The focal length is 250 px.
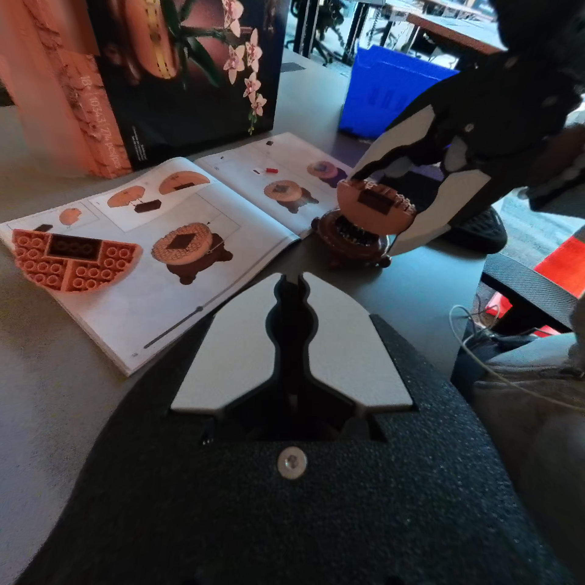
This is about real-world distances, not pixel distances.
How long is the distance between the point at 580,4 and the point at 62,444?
31.9 cm

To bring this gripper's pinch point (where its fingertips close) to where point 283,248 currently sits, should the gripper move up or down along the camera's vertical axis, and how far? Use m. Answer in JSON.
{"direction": "up", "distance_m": 0.035}

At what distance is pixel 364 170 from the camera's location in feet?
0.799

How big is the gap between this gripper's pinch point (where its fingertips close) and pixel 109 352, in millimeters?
134

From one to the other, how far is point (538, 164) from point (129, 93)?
0.357 meters

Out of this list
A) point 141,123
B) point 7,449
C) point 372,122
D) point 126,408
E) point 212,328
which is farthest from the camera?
point 372,122

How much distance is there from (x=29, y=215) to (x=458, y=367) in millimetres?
413

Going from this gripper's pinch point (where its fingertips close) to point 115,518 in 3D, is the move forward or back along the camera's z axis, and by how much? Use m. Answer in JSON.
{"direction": "back", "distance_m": 0.101}

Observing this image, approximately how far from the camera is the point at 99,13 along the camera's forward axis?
184mm

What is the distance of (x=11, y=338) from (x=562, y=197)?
43.5cm

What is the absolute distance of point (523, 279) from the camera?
1.366ft

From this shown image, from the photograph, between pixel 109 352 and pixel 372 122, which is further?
pixel 372 122

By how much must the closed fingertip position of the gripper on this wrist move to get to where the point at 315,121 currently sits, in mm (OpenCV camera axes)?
(44, -319, 325)

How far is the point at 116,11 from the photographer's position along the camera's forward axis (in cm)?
19.0

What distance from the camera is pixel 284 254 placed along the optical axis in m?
0.251

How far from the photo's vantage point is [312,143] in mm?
412

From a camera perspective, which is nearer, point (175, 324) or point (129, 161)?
point (175, 324)

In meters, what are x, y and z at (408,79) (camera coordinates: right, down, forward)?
(0.175, -0.320, 0.370)

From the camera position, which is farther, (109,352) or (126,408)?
(109,352)

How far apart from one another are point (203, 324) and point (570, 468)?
22.4cm

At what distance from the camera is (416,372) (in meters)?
0.072

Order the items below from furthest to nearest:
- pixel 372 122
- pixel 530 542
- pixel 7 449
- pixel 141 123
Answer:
1. pixel 372 122
2. pixel 141 123
3. pixel 7 449
4. pixel 530 542

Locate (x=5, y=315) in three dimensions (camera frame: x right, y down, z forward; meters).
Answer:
(-0.192, 0.015, 0.164)

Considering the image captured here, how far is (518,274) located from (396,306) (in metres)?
0.338

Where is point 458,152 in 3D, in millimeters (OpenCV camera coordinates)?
(140, -119, 207)

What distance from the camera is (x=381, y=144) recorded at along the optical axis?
0.751 feet

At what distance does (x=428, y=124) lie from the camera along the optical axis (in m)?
0.206
